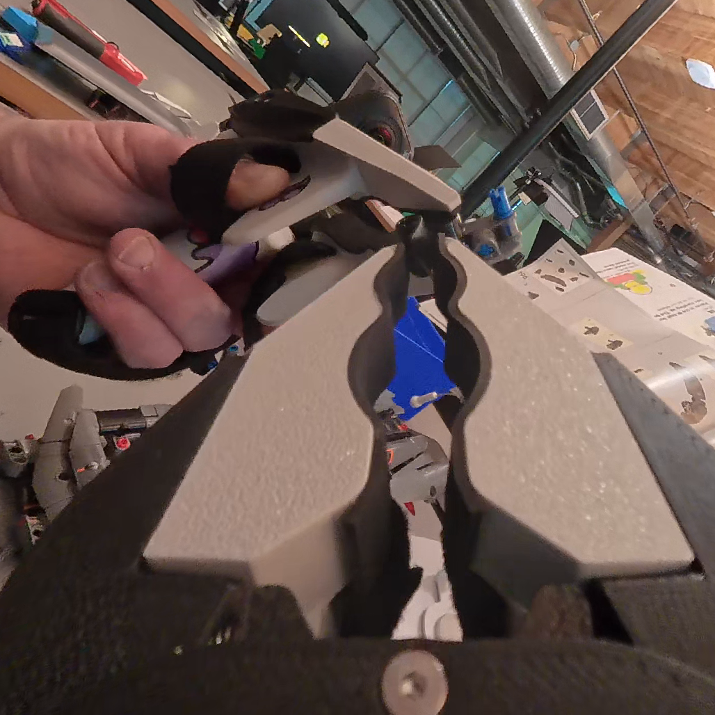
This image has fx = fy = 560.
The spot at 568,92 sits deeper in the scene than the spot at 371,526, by 1028 mm.
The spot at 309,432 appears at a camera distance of 82 mm.
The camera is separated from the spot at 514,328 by 97 mm.
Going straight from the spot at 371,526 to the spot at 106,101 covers 755 mm.
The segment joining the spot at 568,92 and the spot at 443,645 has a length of 1289 mm.
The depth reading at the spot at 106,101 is 683 mm.
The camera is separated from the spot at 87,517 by 75 mm.
